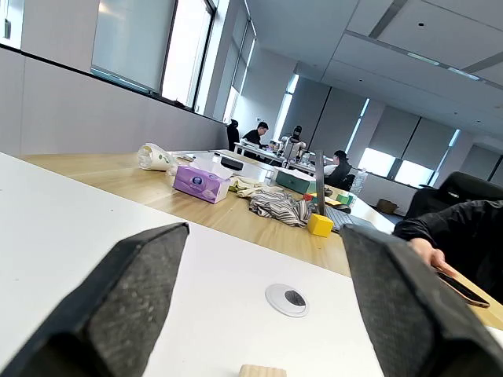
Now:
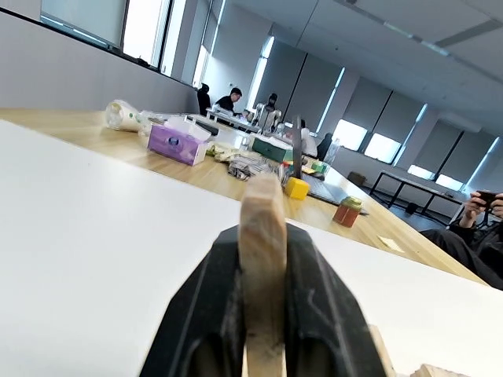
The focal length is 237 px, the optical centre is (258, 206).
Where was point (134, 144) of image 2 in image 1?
[161, 185]
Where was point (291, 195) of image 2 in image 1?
[313, 232]
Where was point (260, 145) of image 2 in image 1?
[283, 178]
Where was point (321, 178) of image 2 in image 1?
[347, 211]
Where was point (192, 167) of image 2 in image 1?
[214, 205]
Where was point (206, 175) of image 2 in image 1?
[226, 213]
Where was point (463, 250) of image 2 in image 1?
out of view
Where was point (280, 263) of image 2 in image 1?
out of view
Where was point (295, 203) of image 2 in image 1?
[317, 242]
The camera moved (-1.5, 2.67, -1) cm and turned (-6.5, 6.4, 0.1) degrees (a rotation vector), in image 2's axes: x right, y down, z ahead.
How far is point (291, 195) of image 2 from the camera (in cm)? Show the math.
Match in image 1: (313, 232)
Lens distortion: small
Corrected for the turn = (313, 232) rotated by (6.5, -6.4, -0.1) degrees = (285, 205)
Disparity in y = 205 - 195 = 10 px
Pixels from centre = 205 - 206 = -1 px
Depth = (focal length * move down - pixels from centre * move ahead) / disparity = (237 * 2.67 - (-1) * (-1)) / 10 = (632.79 - 1) / 10 = 631.79 / 10 = 63.2 cm
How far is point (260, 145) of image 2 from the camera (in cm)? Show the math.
Match in image 1: (283, 178)
Lens distortion: small
Corrected for the turn = (283, 178) rotated by (6.5, -6.4, -0.1) degrees = (257, 150)
Disparity in y = 150 - 145 = 5 px, too small to triangulate
Depth by eye ≈ 109.3 cm
